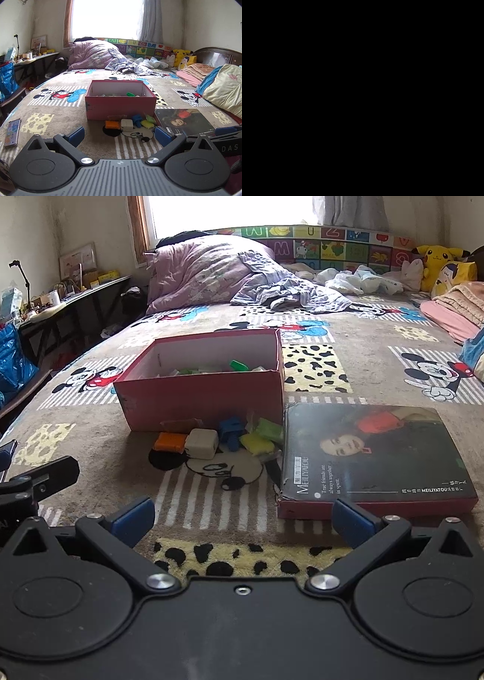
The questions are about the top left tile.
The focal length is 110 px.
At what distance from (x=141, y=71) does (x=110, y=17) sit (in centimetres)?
117.6

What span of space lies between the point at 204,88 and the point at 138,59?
1102 mm

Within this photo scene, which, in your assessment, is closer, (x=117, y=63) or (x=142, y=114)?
(x=142, y=114)

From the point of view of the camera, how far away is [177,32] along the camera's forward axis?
162.3cm

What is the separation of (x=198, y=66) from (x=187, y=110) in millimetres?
920

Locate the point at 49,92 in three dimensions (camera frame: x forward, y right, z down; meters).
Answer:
(0.647, -0.467, -0.059)

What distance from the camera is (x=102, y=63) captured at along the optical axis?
1292mm

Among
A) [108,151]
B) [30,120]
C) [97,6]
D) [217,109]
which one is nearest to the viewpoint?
[108,151]

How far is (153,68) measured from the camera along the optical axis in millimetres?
1493

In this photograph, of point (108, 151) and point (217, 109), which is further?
point (217, 109)

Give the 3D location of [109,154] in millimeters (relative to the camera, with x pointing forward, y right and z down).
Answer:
(301, -31, 155)

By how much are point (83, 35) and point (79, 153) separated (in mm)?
2020

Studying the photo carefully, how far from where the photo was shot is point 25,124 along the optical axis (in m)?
0.34

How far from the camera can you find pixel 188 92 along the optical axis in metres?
0.78

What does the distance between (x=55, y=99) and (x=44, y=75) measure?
4.756 feet

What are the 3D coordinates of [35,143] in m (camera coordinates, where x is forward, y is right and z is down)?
(0.069, -0.068, 0.035)

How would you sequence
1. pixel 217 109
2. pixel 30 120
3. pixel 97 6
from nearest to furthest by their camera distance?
pixel 30 120 < pixel 217 109 < pixel 97 6

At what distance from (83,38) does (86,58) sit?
40.0cm

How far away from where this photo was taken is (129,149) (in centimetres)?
32.5

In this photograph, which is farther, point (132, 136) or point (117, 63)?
point (117, 63)

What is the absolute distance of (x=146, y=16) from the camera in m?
1.43

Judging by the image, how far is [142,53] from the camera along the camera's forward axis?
71.40 inches

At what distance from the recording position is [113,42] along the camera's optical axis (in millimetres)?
1673
